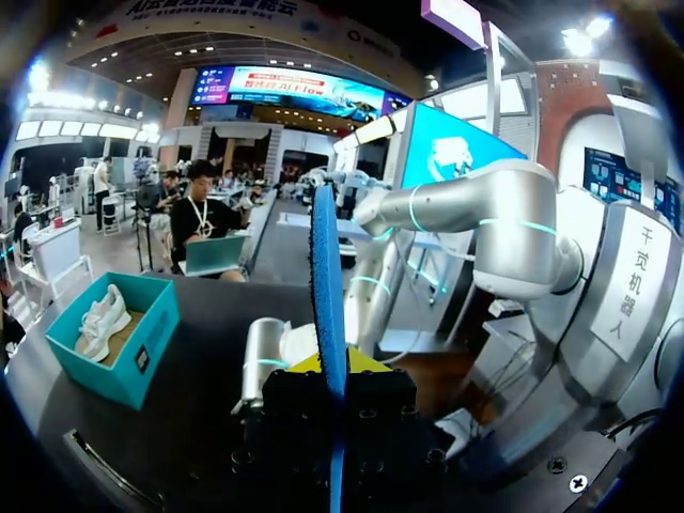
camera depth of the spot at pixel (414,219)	40.8 cm
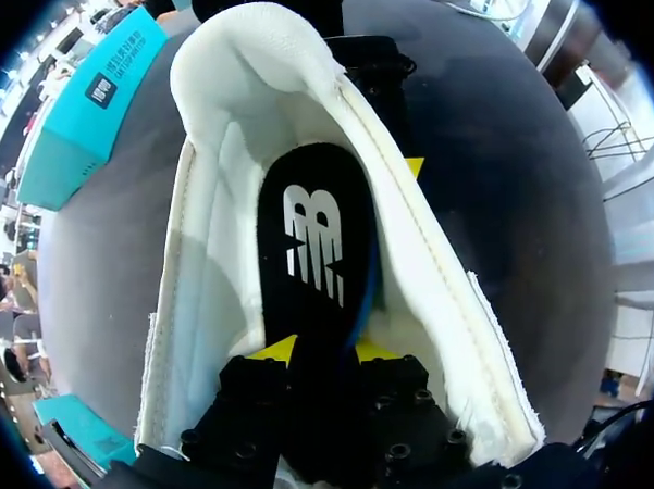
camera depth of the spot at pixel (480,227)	13.6 cm
